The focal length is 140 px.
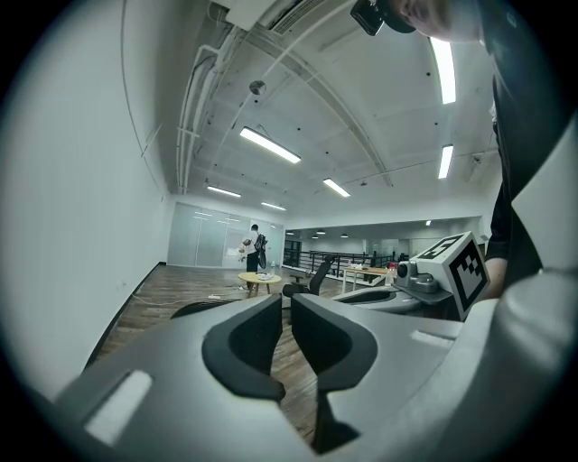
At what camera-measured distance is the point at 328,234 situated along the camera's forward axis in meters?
5.623

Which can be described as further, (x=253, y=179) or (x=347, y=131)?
(x=253, y=179)

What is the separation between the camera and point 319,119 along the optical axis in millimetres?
2186

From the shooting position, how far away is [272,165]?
3949 mm

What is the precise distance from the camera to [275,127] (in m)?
2.519

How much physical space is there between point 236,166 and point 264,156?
1.192 metres

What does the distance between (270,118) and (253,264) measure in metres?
3.221

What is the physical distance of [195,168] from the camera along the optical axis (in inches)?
155.69

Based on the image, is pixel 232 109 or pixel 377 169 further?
pixel 377 169

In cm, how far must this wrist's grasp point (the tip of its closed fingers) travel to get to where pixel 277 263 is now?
655.1

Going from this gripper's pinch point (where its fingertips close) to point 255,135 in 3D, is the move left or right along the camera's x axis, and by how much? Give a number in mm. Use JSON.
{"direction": "left", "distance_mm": 501}

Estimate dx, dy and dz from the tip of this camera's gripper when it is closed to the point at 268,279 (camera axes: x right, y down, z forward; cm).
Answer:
(-25.1, 60.7, 156.4)

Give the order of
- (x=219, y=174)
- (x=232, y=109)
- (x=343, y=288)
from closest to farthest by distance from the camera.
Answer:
(x=232, y=109)
(x=343, y=288)
(x=219, y=174)

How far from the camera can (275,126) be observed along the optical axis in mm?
2498

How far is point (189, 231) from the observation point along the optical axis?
433.3 centimetres

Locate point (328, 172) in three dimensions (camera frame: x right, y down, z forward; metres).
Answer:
(1.262, -1.720, 3.976)

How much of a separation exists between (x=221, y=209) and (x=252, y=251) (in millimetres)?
2977

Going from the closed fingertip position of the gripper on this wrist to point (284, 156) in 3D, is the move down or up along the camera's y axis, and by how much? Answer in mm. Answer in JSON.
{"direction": "up", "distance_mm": 1341}

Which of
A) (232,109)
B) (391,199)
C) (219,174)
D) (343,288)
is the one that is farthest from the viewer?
(219,174)

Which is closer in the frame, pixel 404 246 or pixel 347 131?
pixel 347 131

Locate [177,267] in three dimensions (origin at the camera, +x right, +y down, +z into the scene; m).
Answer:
(-3.755, 1.357, 3.812)

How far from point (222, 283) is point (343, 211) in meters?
4.509

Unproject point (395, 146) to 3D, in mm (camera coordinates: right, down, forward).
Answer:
(2339, -1776, 2249)

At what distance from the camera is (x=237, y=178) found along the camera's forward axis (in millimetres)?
4750

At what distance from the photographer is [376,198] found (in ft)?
13.223

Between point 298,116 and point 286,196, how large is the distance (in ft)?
13.409

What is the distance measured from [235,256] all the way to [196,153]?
403.1cm
